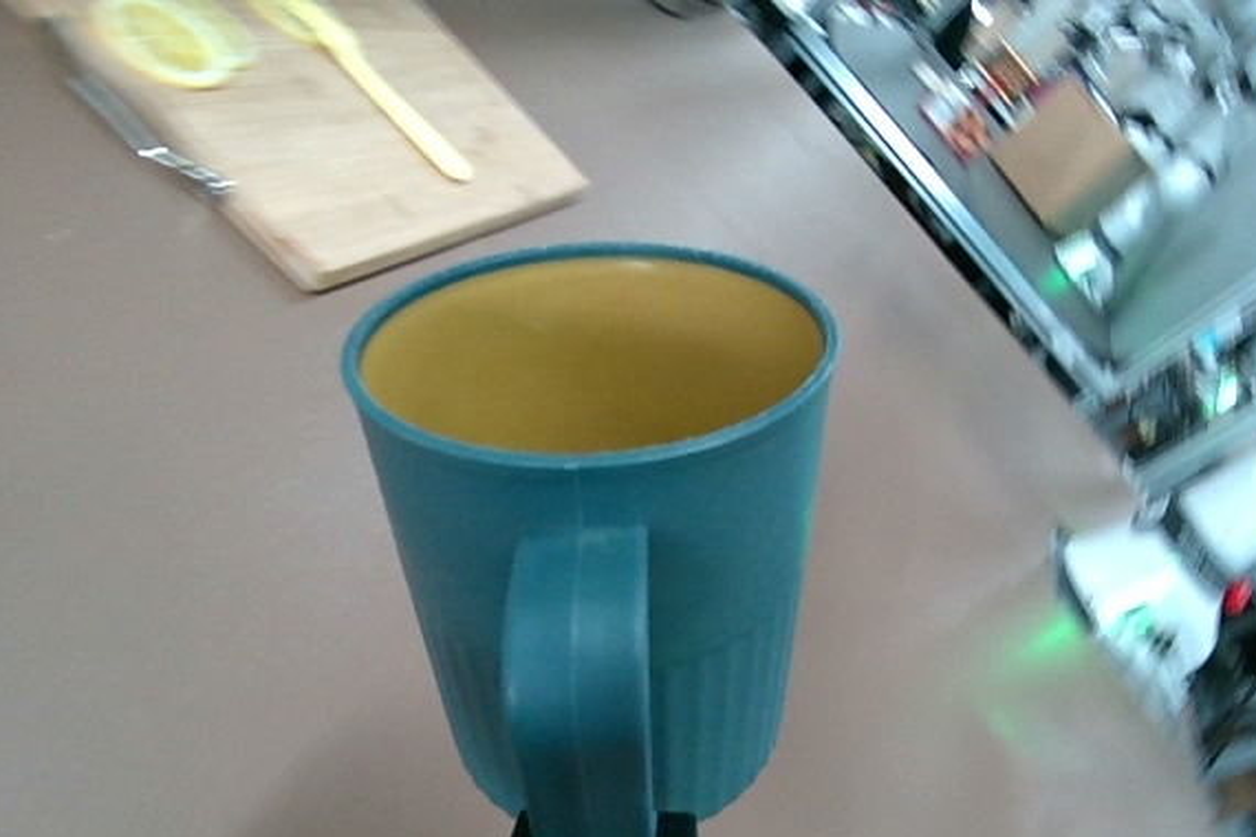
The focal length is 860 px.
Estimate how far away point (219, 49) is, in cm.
47.8
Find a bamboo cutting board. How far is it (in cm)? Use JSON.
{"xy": [336, 197], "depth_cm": 48.1}
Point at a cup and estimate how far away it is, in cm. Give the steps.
Location: (591, 417)
Edges: (558, 248), (726, 804)
Size in pixels = sqrt((726 - 558)**2 + (804 - 248)**2) = 581 px
Actual size ~ 11.1 cm
Distance from the camera = focal length * actual size / size in pixels = 860 * 11.1 / 581 = 16.4 cm
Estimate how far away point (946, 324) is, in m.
1.291
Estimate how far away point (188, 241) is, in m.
0.418
